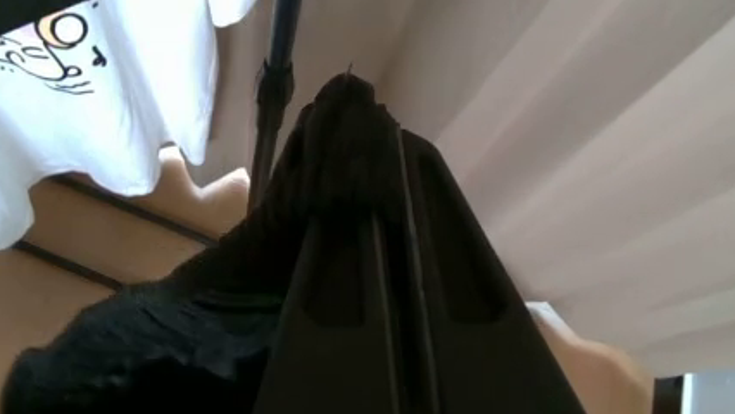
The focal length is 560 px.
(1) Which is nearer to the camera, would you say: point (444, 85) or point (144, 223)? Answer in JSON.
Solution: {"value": "point (444, 85)"}
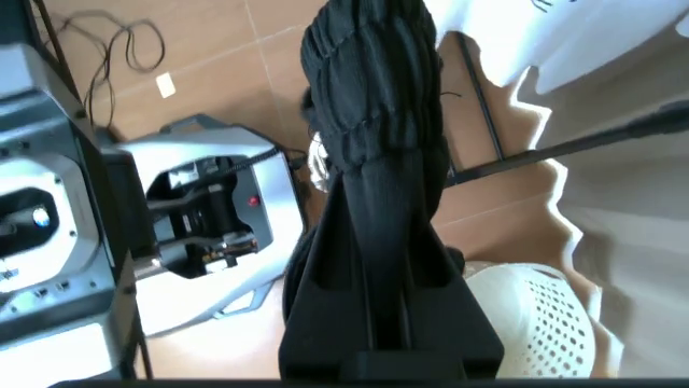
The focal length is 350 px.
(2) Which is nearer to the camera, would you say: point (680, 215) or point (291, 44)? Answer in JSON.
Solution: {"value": "point (680, 215)"}
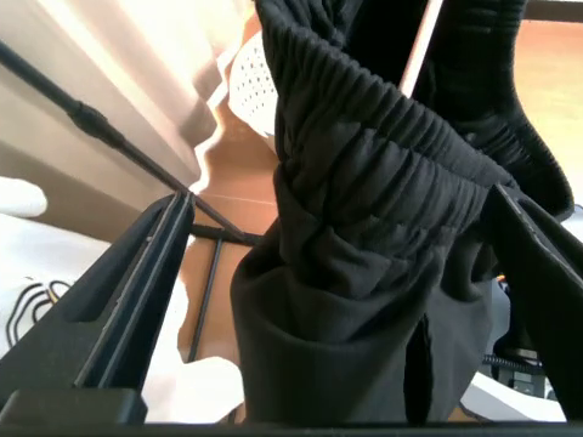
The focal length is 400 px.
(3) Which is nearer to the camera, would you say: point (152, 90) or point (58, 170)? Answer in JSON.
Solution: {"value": "point (58, 170)"}
